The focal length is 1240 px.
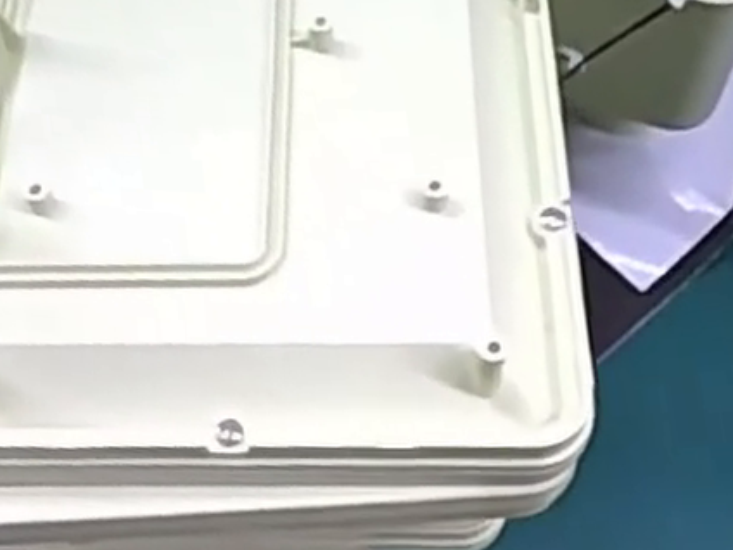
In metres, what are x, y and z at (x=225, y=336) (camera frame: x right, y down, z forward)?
(-0.020, 0.008, 0.171)

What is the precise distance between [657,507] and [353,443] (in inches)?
6.32

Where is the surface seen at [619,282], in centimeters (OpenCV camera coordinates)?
(6.8, 0.2, 33.5)

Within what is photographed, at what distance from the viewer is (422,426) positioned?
0.553 feet

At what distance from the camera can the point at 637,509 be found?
1.004 ft

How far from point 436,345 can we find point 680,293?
18.1 cm

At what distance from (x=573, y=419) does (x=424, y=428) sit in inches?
0.83

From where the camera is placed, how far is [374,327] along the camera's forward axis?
17.1 cm

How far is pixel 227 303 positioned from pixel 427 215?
0.104 feet

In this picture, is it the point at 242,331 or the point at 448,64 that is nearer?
the point at 242,331

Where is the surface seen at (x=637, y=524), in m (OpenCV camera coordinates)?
(0.066, 0.061, 0.305)

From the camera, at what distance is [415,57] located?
19.7 centimetres

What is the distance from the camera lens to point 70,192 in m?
0.181

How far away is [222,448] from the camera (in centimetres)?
16.8

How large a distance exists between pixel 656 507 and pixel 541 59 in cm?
14.5

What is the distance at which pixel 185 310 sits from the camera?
0.173 metres

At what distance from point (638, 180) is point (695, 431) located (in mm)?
72

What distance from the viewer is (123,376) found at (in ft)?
0.557

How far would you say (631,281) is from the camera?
33.5cm
